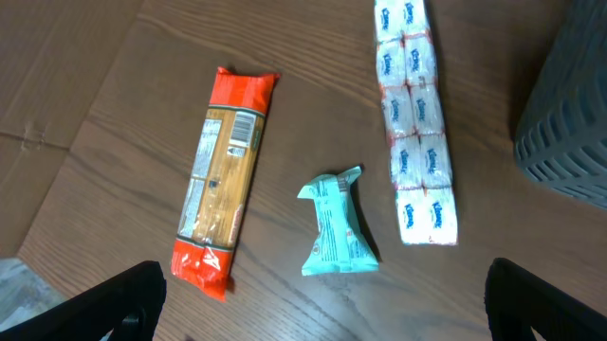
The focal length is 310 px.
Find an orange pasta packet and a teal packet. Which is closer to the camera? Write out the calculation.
Orange pasta packet: at (232, 128), depth ≈ 40.3 cm
Teal packet: at (342, 255), depth ≈ 34.1 cm
Depths: 34.1 < 40.3
Closer to the camera: teal packet
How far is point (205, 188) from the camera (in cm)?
39.9
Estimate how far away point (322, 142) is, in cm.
40.3
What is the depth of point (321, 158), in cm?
40.0
